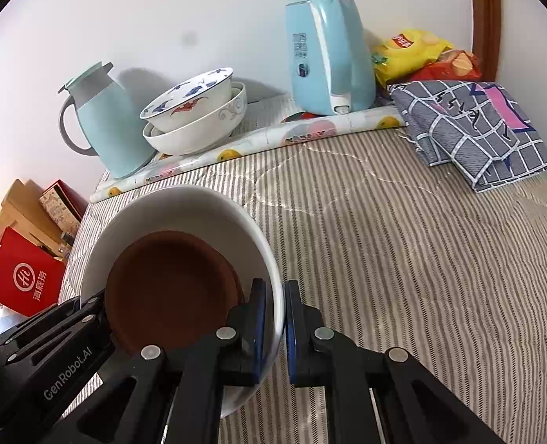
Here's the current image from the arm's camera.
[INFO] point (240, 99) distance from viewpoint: 338 mm
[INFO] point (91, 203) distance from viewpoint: 426 mm
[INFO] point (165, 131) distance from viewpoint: 344 mm
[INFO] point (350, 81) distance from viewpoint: 274 mm
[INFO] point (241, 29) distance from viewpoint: 349 mm
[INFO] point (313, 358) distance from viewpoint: 69 mm
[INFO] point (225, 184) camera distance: 336 mm
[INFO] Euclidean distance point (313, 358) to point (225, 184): 296 mm
